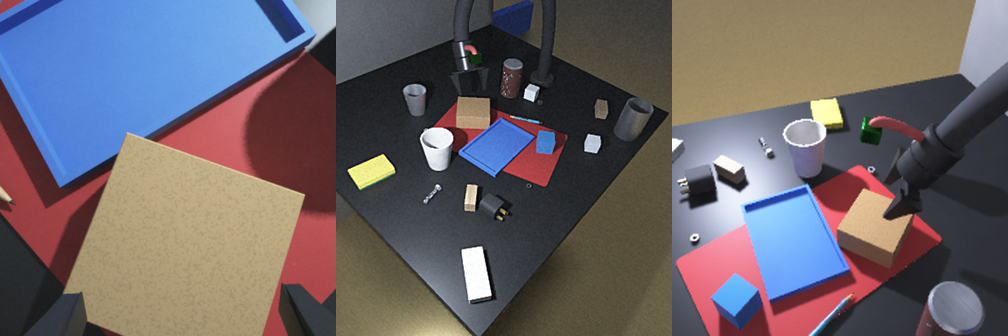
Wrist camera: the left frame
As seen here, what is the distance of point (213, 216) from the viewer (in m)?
0.162

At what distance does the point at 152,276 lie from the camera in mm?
160

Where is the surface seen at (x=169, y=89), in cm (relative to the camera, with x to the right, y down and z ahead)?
(0.1, -5.7, 21.9)

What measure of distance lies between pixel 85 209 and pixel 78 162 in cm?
3.3

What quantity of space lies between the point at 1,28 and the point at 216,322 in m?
0.245

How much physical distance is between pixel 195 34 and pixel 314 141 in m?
0.116

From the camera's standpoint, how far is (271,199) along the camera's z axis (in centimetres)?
16.0

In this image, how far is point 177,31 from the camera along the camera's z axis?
22.4 centimetres

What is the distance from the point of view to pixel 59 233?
21.5 cm

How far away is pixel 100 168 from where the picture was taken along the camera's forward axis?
8.48 inches

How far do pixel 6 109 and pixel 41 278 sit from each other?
4.86 inches

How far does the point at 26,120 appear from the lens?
213mm

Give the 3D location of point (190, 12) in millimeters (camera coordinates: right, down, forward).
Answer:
(17, -116, 225)

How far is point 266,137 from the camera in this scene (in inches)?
8.32

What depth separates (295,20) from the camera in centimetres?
20.8

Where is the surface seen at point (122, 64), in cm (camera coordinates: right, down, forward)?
(-3.3, -7.6, 22.4)
